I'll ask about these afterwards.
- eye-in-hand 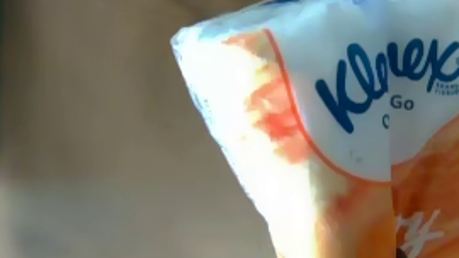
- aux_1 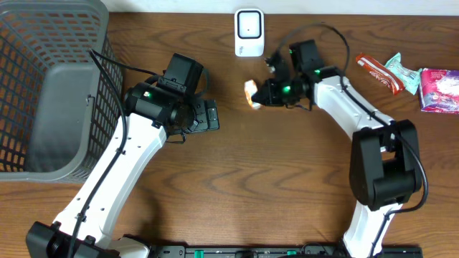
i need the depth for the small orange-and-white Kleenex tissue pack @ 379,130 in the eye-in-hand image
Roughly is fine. Around 8 centimetres
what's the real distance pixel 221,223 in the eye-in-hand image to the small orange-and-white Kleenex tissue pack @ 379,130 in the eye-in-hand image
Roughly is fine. Around 18 centimetres
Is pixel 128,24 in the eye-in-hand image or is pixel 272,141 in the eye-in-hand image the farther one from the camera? Pixel 128,24 in the eye-in-hand image
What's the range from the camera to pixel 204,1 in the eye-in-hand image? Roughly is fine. Around 24 centimetres
